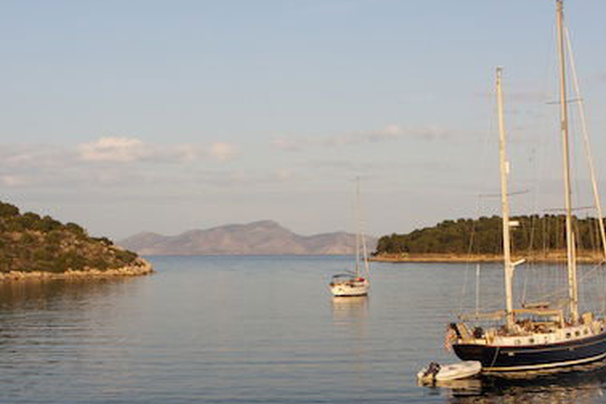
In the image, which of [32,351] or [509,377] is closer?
[509,377]

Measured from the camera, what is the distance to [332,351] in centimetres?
5482

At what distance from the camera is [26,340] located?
60.2 meters

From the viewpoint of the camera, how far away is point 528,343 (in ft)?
143

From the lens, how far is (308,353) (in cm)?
5420

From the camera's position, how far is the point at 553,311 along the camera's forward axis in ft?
153

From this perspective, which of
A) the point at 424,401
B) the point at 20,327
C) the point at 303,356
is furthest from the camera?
the point at 20,327

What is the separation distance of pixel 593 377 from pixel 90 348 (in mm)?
33037

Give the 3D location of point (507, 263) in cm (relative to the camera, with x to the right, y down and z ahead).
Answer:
(1123, 342, 4453)

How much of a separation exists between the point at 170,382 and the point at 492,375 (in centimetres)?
1765

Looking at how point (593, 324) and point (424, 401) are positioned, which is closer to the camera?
point (424, 401)

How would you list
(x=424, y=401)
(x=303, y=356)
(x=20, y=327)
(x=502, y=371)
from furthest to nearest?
1. (x=20, y=327)
2. (x=303, y=356)
3. (x=502, y=371)
4. (x=424, y=401)

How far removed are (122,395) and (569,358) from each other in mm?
24934

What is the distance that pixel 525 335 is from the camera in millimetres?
43737

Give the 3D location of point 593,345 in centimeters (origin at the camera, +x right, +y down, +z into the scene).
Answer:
(1688, 835, 4683)

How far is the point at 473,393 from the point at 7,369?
26.6 meters

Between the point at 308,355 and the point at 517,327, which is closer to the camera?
the point at 517,327

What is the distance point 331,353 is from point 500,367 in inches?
529

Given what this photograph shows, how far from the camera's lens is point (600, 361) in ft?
158

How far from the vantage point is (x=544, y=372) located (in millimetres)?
45545

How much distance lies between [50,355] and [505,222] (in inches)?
1202

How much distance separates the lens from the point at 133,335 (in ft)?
211

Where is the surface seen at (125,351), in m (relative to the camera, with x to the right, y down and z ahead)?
(-12.06, 10.22, 54.38)
